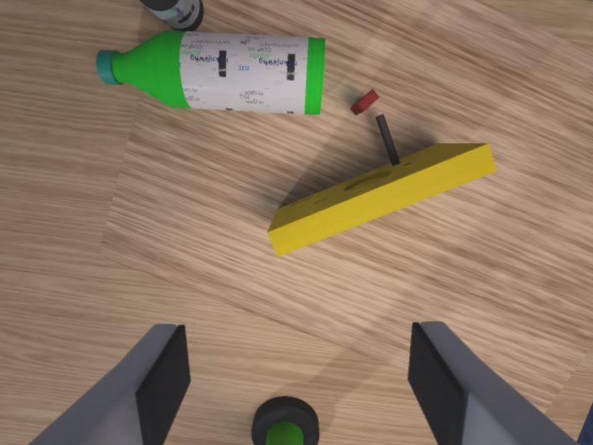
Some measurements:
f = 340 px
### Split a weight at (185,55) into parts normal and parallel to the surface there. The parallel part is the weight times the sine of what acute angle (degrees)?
12°

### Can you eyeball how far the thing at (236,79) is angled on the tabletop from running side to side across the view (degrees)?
3°

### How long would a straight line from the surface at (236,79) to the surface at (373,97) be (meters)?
0.122 m

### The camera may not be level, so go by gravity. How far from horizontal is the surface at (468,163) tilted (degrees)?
0°

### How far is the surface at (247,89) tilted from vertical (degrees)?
59°

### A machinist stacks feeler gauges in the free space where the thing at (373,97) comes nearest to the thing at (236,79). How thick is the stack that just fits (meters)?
0.032 m

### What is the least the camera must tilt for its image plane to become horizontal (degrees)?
13°

